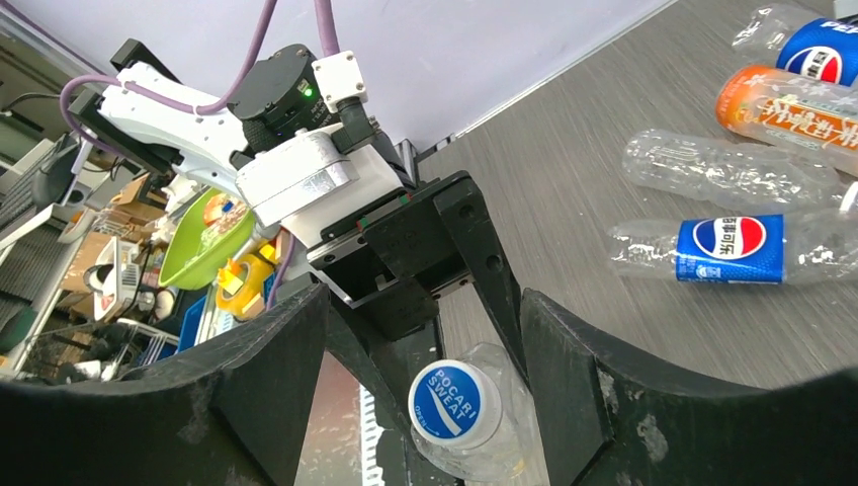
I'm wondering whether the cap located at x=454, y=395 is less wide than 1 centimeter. No.
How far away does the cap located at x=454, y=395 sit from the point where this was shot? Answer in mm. 152 millimeters.
